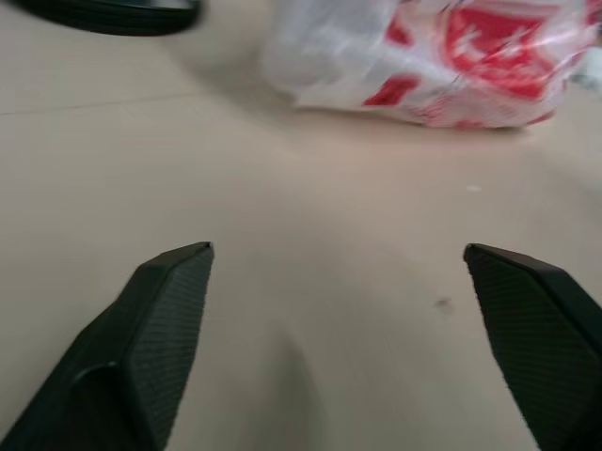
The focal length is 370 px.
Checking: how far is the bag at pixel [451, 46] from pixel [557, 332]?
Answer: ~8.5 inches
